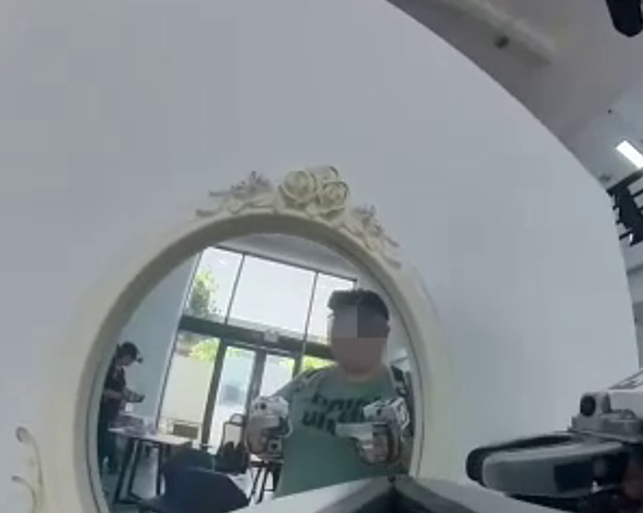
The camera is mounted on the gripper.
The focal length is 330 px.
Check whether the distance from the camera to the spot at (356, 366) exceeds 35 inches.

No.

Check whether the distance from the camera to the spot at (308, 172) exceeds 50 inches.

No.

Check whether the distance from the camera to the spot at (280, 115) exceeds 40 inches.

No.

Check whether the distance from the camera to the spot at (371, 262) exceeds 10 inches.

Yes.

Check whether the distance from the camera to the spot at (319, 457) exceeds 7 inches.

Yes.

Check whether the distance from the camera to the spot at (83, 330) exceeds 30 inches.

No.

